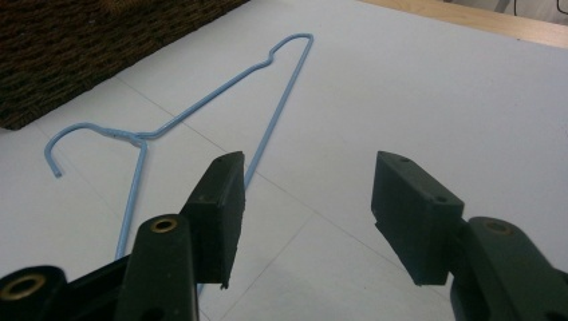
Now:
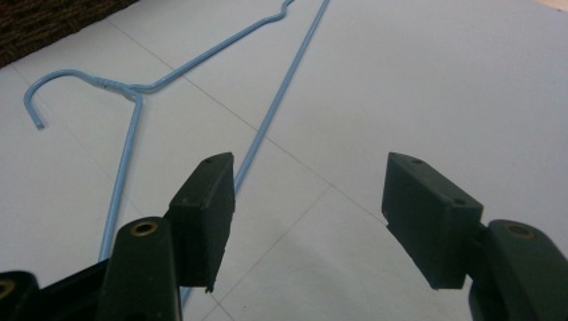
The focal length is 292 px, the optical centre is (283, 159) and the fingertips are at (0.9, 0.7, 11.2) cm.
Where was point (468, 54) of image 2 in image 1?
[438, 84]
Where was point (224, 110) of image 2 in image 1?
[219, 150]
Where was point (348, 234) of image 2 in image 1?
[332, 256]
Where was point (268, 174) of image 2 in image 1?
[258, 205]
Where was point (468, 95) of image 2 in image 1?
[439, 121]
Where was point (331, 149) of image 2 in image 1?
[315, 178]
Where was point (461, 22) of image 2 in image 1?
[430, 56]
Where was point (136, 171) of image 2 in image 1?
[142, 209]
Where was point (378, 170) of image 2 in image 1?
[358, 195]
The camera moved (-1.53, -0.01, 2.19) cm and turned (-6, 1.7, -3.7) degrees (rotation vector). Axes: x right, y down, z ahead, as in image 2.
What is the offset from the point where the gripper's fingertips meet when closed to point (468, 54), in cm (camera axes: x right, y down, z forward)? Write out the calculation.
Match in image 1: (438, 84)
Lens distortion: small
With the camera's turn undone = (438, 84) rotated by (6, -1.7, 3.7) degrees = (437, 62)
Parallax in x = 437 − 468 = -31 px
Pixels from centre = 437 − 283 = 154 px
Depth = (focal length × move right − pixels from centre × move ahead) / parallax = (292 × (-1.53) − 154 × 2.19) / (-31) = (-446.76 − 337.26) / (-31) = -784.02 / (-31) = 25.3 cm
Right of the camera ≈ 16.2 cm
Down from the camera ≈ -9.3 cm
From the fingertips = (right, down, depth) − fingertips = (16.2, -9.3, 25.3) − (0.9, 0.7, 11.2) = (15.3, -10.0, 14.1) cm
Is that point where the fingertips would close? no
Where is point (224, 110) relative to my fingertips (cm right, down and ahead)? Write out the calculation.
Match in image 1: (219, 150)
Lens distortion: small
With the camera's turn undone = (219, 150) rotated by (6, -1.7, 3.7) degrees = (211, 115)
Parallax in x = 211 − 224 = -13 px
Pixels from centre = 211 − 283 = -72 px
Depth = (focal length × move right − pixels from centre × move ahead) / parallax = (292 × (-1.53) − (-72) × 2.19) / (-13) = (-446.76 − (-157.68)) / (-13) = -289.08 / (-13) = 22.2 cm
Right of the camera = (x − centre x) × depth / focal length = (224 − 283) × 22.2 / 292 = -4.5 cm
Down from the camera = (y − centre y) × depth / focal length = (110 − 159) × 22.2 / 292 = -3.7 cm
From the fingertips = (right, down, depth) − fingertips = (-4.5, -3.7, 22.2) − (0.9, 0.7, 11.2) = (-5.4, -4.4, 11.0) cm
Is that point where the fingertips would close? no
